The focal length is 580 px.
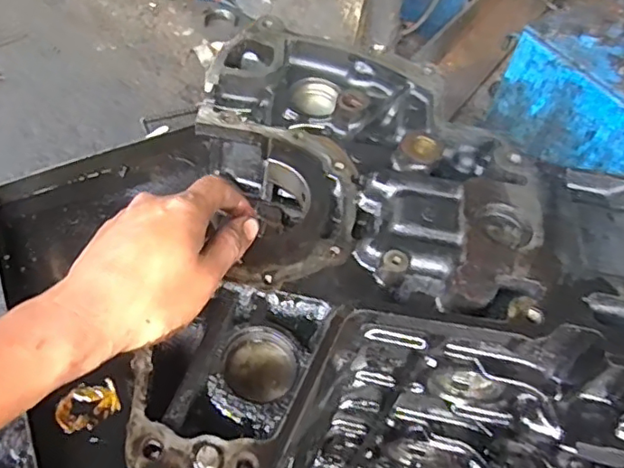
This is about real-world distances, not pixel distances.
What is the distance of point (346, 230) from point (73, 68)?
3.241ft

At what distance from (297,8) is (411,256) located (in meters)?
0.940

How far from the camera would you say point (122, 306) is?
0.288 m

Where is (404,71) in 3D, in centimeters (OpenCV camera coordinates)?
(7.5, -13.5, 48.7)

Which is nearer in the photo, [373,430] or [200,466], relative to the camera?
[200,466]

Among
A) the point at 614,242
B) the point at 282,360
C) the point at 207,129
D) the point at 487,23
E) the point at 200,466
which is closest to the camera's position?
the point at 200,466

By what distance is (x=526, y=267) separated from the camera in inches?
15.13

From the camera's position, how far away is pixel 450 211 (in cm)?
40.6

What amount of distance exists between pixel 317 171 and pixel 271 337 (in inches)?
5.35

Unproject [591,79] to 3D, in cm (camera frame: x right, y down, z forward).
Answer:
(36.5, -20.8, 81.9)

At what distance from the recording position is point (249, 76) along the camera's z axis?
467 mm

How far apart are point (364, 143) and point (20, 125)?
0.837 m

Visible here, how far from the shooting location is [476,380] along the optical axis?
17.15 inches

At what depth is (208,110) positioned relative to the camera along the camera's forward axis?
455mm

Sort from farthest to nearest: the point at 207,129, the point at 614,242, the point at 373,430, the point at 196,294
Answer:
the point at 373,430 > the point at 207,129 > the point at 614,242 > the point at 196,294

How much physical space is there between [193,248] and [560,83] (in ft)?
2.369

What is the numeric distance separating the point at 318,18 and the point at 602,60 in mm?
517

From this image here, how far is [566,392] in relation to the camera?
0.397 metres

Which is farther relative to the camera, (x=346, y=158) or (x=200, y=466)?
(x=346, y=158)

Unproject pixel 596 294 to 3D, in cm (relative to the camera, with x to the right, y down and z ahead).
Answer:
(16.6, 3.4, 38.1)

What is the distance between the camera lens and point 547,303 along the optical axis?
371 millimetres

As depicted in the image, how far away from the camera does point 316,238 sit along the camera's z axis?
0.398 meters

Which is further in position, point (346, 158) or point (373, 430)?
point (373, 430)
